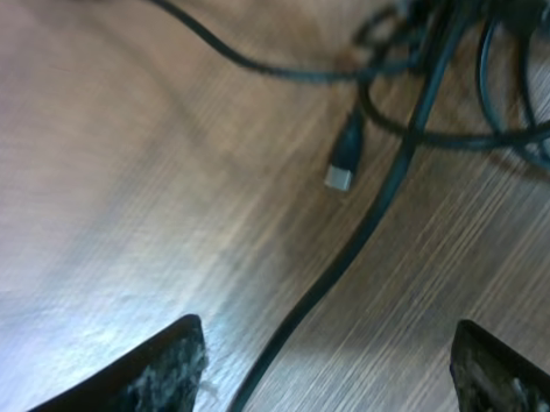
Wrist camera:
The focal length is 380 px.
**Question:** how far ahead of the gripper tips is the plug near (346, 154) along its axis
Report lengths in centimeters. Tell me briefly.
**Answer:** 6.6 centimeters ahead.

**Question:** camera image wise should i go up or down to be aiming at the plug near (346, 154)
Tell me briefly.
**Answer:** Head up to aim at the plug near (346, 154).

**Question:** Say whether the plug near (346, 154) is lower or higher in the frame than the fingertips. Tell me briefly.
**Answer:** In the frame, the plug near (346, 154) appears higher than the fingertips.

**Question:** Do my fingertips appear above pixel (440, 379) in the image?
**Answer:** Yes.

